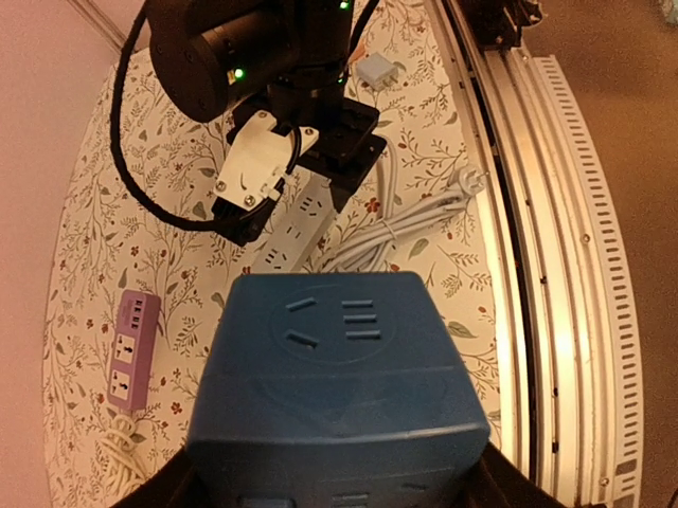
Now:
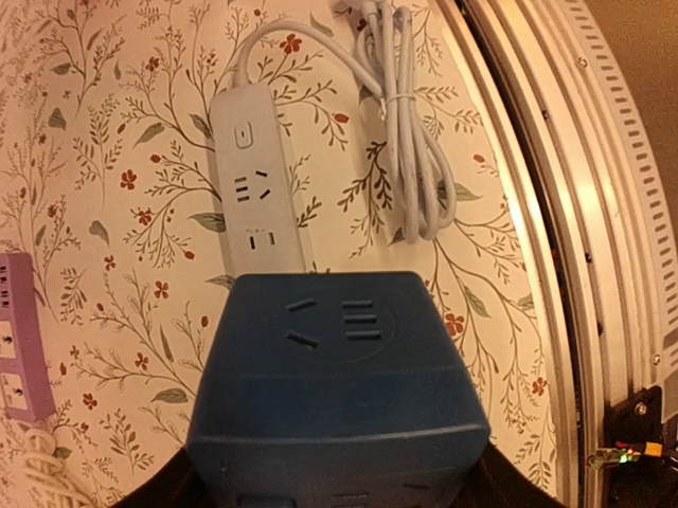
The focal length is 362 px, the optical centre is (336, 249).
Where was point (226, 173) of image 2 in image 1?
hidden
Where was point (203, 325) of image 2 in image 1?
hidden
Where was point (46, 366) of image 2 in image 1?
[149, 376]
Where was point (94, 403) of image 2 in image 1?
[179, 410]
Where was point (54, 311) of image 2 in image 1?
[169, 342]
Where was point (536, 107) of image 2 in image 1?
[537, 273]
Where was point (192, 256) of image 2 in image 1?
hidden
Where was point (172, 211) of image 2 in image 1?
hidden
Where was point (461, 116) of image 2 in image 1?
[476, 278]
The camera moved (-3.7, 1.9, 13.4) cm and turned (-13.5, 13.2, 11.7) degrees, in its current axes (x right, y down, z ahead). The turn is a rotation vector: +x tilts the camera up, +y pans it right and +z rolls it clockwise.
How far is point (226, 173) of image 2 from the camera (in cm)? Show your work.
In image 1: hidden, so can't triangulate
Estimated depth ~ 22.3 cm
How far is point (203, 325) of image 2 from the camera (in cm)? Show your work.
In image 1: hidden, so can't triangulate
Estimated depth ~ 24.8 cm
